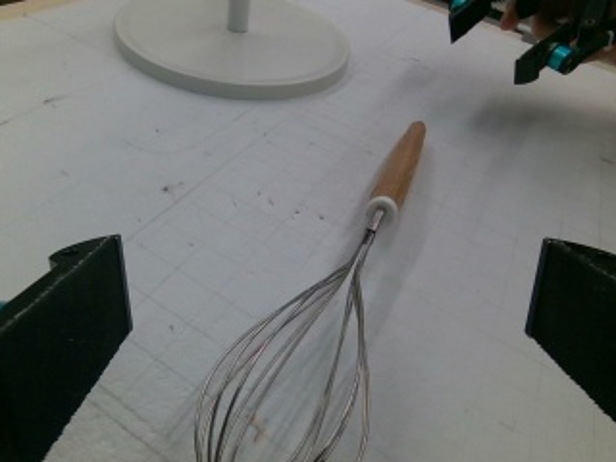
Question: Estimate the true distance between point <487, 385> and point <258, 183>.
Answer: My estimate is 15.8 cm.

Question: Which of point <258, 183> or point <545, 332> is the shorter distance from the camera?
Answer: I'd say point <545, 332>.

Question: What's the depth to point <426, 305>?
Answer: I'd estimate 21.0 cm.

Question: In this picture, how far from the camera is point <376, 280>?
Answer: Roughly 21.5 cm.

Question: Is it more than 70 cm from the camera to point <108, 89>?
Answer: no

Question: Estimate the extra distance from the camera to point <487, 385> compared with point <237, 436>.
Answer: The gap is 3.5 cm.

